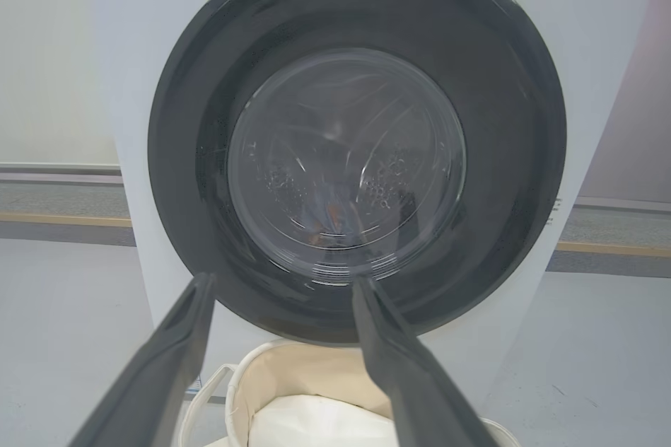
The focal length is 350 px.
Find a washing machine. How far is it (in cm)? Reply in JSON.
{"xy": [358, 135], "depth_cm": 42.7}
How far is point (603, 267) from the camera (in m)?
1.149
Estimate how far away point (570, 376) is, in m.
0.772
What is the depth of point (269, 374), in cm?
56.1
